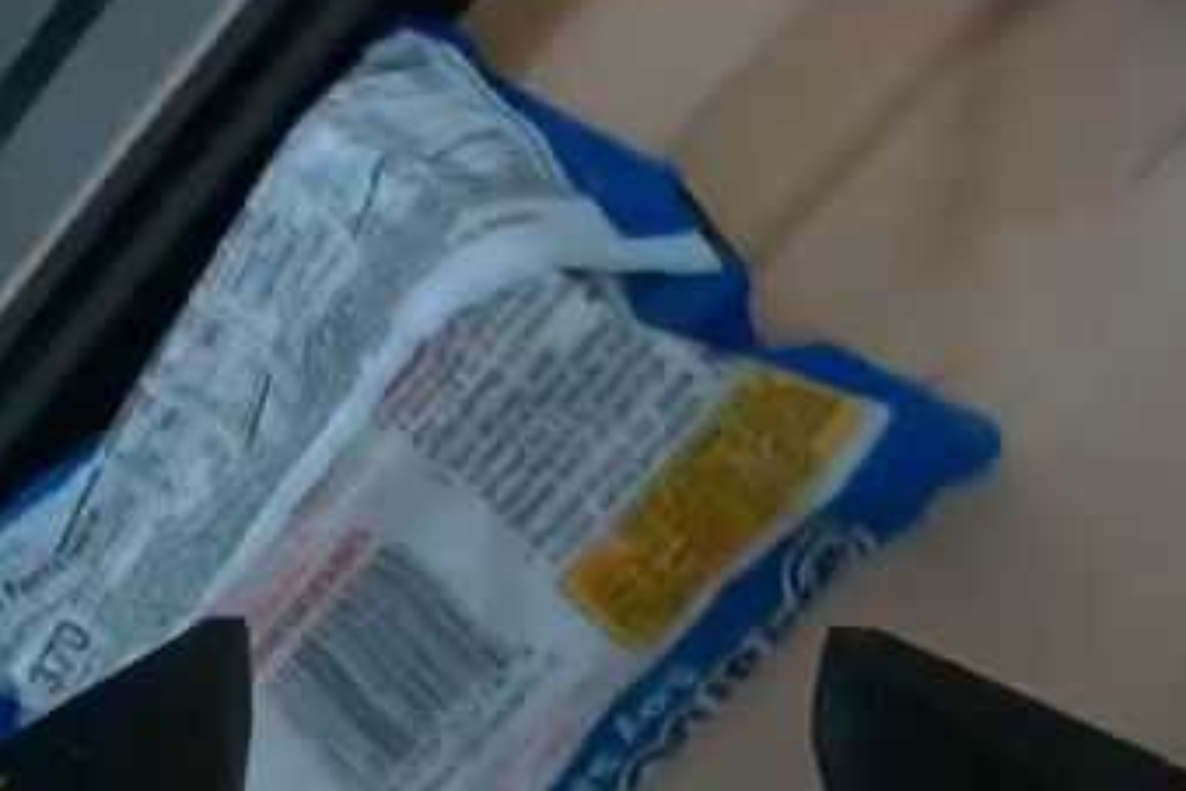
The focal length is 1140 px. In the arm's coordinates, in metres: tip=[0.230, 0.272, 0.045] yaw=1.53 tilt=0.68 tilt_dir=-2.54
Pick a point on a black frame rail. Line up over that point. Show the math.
Black frame rail: pixel (173, 236)
Where the gripper would land: (626, 683)
Gap right in the picture ~ -0.072 m
Gap up in the picture ~ 0.069 m
Picture right, in the arm's axes = (cos(yaw), sin(yaw)) = (cos(1.53), sin(1.53)) = (0.041, 0.999)
Picture up, in the arm's axes = (-sin(yaw), cos(yaw)) = (-0.999, 0.041)
Move = gap right * picture right + gap up * picture up = -0.072 * (0.041, 0.999) + 0.069 * (-0.999, 0.041) = (-0.072, -0.069) m
Goal = tip + move = (0.230, 0.272) + (-0.072, -0.069) = (0.158, 0.203) m
Length of the move = sqrt((-0.072)**2 + (-0.069)**2) = 0.100 m
Lined up to begin with (within 0.02 m)? 0.100 >= 0.02, so no
